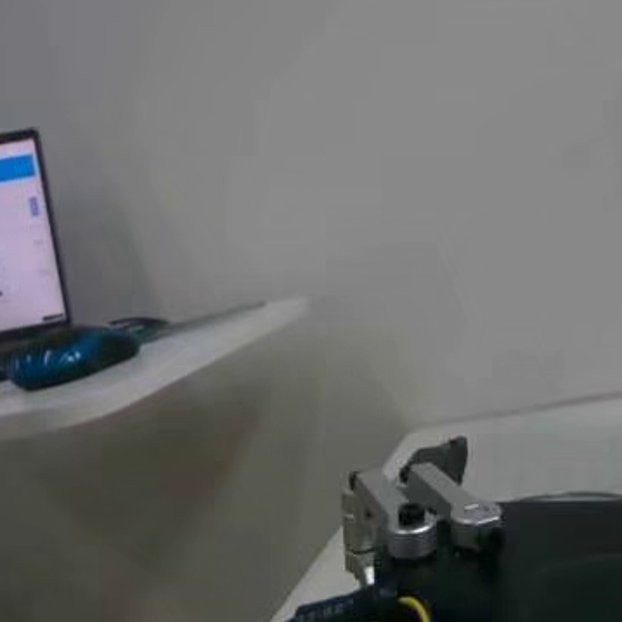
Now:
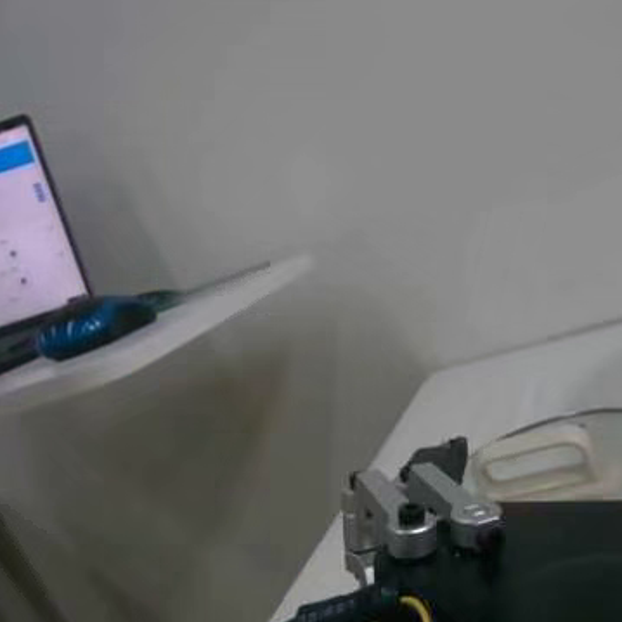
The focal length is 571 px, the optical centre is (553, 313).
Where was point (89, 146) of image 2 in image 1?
[93, 165]
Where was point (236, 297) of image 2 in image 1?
[225, 338]
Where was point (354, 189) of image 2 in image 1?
[356, 238]
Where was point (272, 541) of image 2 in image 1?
[217, 591]
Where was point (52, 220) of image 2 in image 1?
[42, 236]
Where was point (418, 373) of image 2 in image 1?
[397, 429]
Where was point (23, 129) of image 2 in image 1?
[29, 142]
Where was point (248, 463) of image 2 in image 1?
[204, 505]
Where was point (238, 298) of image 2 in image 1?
[227, 340]
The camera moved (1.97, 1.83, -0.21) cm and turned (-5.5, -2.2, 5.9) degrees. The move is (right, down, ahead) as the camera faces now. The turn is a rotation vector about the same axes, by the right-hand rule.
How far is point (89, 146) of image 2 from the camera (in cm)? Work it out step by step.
In image 1: (93, 165)
Lens distortion: too large to triangulate
Depth ≈ 74.3 cm
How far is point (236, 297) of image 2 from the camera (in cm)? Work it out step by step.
In image 1: (225, 338)
Lens distortion: small
With the camera's turn undone = (225, 338) rotated by (5.5, 2.2, -5.9) degrees = (256, 315)
Parallax in x = 256 - 236 = 20 px
Pixels from centre = 256 - 553 = -297 px
Depth = (focal length · move right - pixels from centre · move ahead) / parallax = (571 · 1.97 - (-297) · (-0.21)) / 20 = (1124.87 - 62.37) / 20 = 1062.5 / 20 = 53.1 cm
